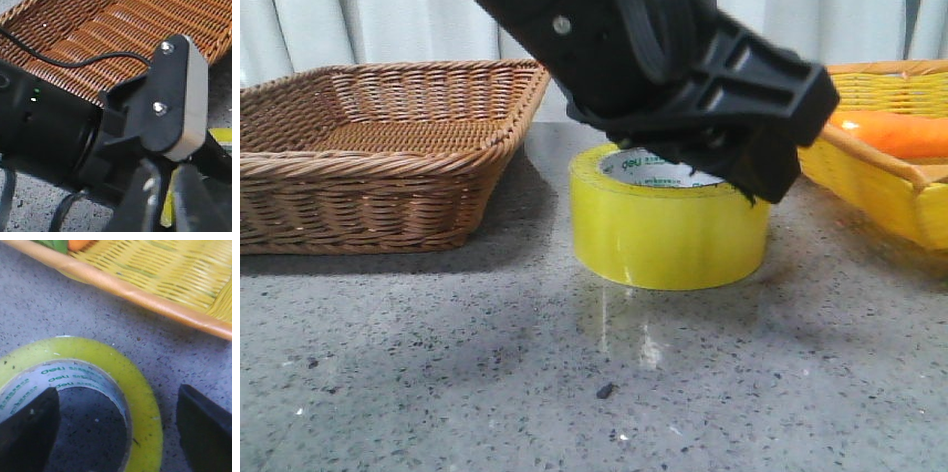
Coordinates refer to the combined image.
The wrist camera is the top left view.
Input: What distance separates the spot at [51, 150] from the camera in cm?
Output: 27.1 cm
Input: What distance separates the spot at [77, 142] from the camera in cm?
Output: 27.5 cm
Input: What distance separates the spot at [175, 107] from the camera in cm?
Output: 23.9 cm
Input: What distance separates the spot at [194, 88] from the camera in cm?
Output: 24.5 cm
